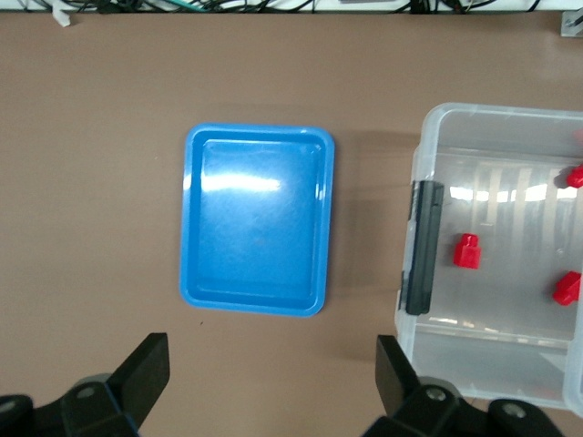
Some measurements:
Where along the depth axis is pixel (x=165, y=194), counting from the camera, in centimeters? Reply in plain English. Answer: Pixel (x=165, y=194) is at a depth of 66.3 cm.
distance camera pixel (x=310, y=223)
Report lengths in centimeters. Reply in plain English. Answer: The estimated depth of pixel (x=310, y=223) from the camera is 64.2 cm.
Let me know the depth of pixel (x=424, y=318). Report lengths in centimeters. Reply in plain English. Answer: Measured from the camera, pixel (x=424, y=318) is 63.2 cm away.
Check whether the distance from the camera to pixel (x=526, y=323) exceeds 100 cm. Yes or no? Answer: No
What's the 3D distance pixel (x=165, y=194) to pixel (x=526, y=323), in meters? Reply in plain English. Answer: The direct distance between pixel (x=165, y=194) and pixel (x=526, y=323) works out to 0.696 m.
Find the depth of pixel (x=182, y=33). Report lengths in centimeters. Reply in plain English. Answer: The distance between the lens and pixel (x=182, y=33) is 64.6 cm.
